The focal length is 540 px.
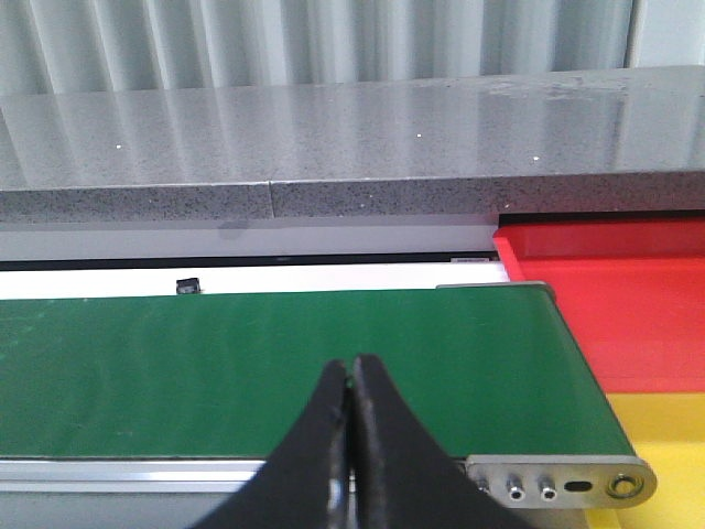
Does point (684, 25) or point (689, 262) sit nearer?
point (689, 262)

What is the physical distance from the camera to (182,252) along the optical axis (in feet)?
1.93

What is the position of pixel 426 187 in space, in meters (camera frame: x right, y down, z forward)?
(0.073, -0.060, 0.512)

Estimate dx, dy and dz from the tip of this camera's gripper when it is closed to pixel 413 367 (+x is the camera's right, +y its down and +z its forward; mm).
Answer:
(33, 33, 186)

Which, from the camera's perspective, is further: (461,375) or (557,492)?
(461,375)

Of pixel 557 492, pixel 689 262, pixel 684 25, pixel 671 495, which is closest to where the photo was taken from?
pixel 557 492

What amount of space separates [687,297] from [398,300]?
0.27 meters

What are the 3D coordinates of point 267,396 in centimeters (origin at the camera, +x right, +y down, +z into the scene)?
(-4.4, 7.7, 29.0)

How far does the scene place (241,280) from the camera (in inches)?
21.72

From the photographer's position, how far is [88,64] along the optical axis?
1017 mm

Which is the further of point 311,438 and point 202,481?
point 202,481

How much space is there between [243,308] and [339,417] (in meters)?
0.29

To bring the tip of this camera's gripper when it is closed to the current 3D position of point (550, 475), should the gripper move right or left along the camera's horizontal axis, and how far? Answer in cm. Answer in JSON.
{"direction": "right", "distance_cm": 8.5}

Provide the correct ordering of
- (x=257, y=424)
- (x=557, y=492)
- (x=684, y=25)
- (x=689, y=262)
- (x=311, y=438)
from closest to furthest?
(x=311, y=438), (x=557, y=492), (x=257, y=424), (x=689, y=262), (x=684, y=25)

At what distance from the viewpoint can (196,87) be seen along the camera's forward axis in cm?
102.0

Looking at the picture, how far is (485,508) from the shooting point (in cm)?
6.4

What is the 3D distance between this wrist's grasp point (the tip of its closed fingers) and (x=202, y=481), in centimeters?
17.3

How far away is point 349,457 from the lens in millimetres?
88

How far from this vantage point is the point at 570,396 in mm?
274

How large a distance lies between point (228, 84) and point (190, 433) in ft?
2.76

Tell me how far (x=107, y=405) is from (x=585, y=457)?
23.8 cm

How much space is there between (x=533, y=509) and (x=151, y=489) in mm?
177

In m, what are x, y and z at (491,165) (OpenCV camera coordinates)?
(0.138, -0.083, 0.526)

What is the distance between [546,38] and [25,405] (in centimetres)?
93.9

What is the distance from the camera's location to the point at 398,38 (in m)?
0.94

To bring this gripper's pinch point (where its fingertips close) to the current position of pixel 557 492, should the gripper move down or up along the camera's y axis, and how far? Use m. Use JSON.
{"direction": "down", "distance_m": 0.074}

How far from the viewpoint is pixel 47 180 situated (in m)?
0.57
